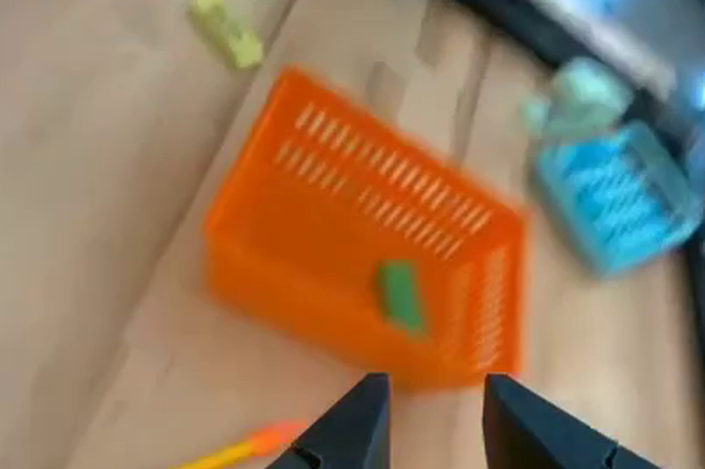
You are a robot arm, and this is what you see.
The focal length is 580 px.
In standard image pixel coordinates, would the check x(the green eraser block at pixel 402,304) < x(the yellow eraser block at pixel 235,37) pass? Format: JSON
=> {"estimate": "no"}
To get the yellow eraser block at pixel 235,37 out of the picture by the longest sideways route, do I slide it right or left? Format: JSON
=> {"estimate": "right"}
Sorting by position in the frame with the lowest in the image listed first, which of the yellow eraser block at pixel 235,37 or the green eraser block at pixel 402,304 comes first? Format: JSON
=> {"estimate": "the green eraser block"}
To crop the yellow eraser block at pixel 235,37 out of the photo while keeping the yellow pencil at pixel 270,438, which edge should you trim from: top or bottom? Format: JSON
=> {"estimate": "top"}
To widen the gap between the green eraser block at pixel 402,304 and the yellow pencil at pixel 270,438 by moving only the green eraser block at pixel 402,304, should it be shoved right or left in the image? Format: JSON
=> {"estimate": "right"}
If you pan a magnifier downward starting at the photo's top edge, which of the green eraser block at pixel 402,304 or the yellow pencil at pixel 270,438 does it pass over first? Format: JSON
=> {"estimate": "the green eraser block"}
